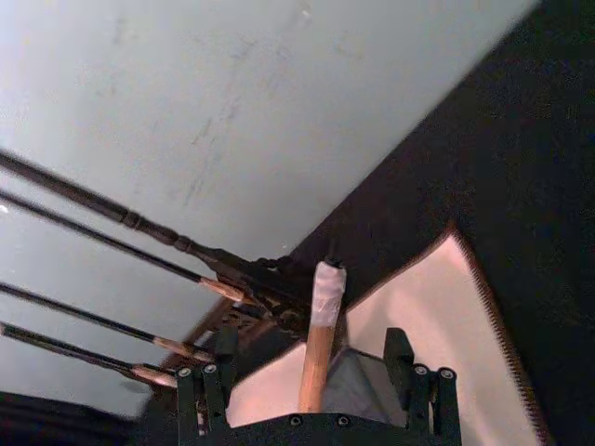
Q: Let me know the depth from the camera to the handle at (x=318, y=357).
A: Approximately 19.0 centimetres
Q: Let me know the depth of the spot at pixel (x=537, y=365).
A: Approximately 18.4 centimetres
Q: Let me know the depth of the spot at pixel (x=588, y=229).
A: Approximately 19.2 centimetres
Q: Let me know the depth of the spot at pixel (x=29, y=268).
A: Approximately 56.8 centimetres
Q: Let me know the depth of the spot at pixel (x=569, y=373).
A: Approximately 17.2 centimetres
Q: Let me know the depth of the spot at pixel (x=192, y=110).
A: Approximately 37.9 centimetres
